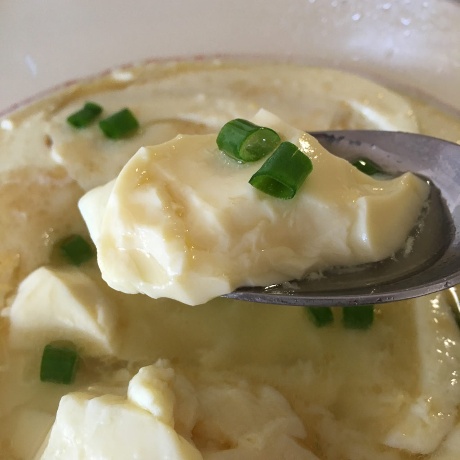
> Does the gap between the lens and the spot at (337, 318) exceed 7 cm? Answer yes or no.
Yes.
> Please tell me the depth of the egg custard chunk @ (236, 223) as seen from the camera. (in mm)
106 mm.
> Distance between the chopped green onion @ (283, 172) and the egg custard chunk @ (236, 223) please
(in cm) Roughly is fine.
1 cm.
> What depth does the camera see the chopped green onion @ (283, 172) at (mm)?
104 mm.
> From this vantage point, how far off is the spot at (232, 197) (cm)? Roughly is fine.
11 cm.
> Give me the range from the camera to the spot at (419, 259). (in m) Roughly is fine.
0.11 m.
